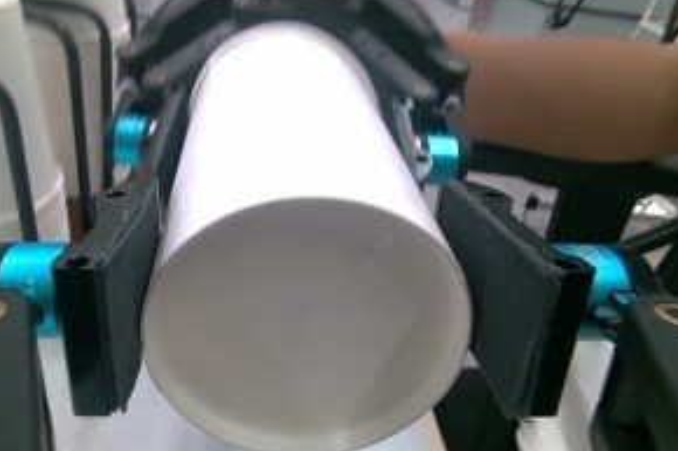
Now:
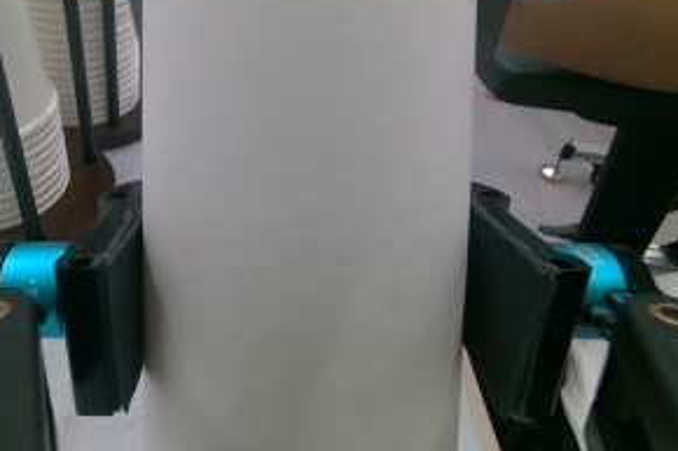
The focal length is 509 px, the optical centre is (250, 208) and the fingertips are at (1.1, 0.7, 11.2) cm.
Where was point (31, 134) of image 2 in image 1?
[43, 208]
